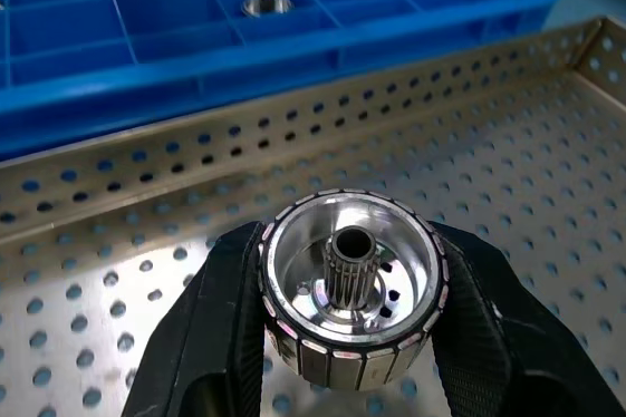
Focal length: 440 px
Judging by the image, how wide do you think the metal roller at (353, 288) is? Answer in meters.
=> ~0.03 m
